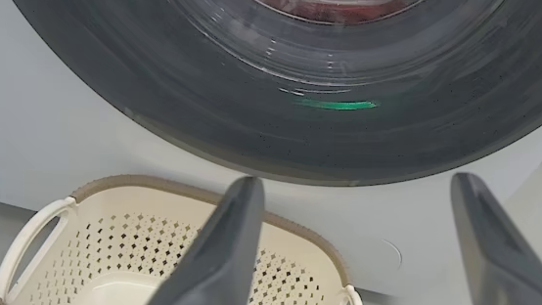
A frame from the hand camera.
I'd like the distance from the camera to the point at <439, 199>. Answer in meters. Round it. 0.47 meters
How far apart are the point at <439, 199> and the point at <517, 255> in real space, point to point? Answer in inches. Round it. 17 inches
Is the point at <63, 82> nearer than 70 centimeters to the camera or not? Yep
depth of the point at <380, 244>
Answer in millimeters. 530 millimeters
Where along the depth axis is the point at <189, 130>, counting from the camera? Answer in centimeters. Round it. 40 centimeters
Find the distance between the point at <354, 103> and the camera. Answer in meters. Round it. 0.38 meters
